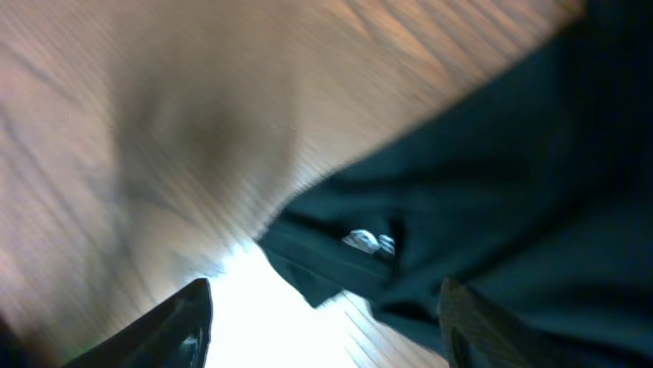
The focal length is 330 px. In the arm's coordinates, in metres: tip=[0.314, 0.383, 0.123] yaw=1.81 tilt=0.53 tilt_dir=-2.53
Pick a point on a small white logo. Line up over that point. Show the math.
Small white logo: at (359, 239)
Going straight down, the gripper lands at: (363, 248)
Gap right in the picture ≈ -0.002 m
Gap up in the picture ≈ 0.005 m
Picture right, in the arm's axes = (cos(yaw), sin(yaw)) = (cos(1.81), sin(1.81)) = (-0.237, 0.972)
Picture up, in the arm's axes = (-sin(yaw), cos(yaw)) = (-0.972, -0.237)
Move = gap right × picture right + gap up × picture up = -0.002 × (-0.237, 0.972) + 0.005 × (-0.972, -0.237) = (-0.004, -0.003) m
New position = tip + move = (0.314, 0.383) + (-0.004, -0.003) = (0.310, 0.380) m
Distance to move = √((-0.004)² + (-0.003)²) = 0.005 m
Lined up before the move (within 0.02 m)? 0.005 < 0.02, so yes
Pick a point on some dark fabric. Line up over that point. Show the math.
Dark fabric: at (506, 194)
Going straight down, the gripper lands at: (363, 248)
Gap right in the picture ≈ 0.086 m
Gap up in the picture ≈ 0.033 m
Picture right, in the arm's axes = (cos(yaw), sin(yaw)) = (cos(1.81), sin(1.81)) = (-0.237, 0.972)
Picture up, in the arm's axes = (-sin(yaw), cos(yaw)) = (-0.972, -0.237)
Move = gap right × picture right + gap up × picture up = 0.086 × (-0.237, 0.972) + 0.033 × (-0.972, -0.237) = (-0.052, 0.076) m
New position = tip + move = (0.314, 0.383) + (-0.052, 0.076) = (0.262, 0.459) m
Distance to move = √((-0.052)² + 0.076²) = 0.092 m
Lined up before the move (within 0.02 m)? 0.092 ≥ 0.02, so no
